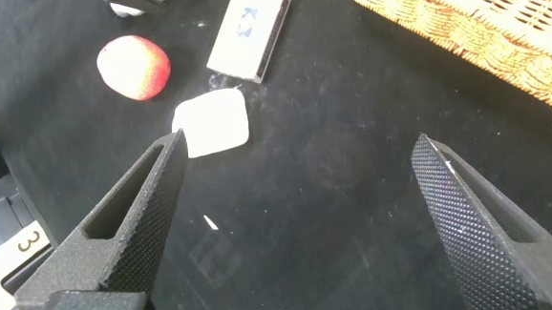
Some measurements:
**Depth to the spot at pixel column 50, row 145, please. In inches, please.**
17.9 inches

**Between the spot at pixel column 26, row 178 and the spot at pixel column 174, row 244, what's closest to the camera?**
the spot at pixel column 174, row 244

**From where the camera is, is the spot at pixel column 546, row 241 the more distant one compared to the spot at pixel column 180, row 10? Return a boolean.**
false

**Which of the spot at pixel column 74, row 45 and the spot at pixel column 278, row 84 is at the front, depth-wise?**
the spot at pixel column 278, row 84

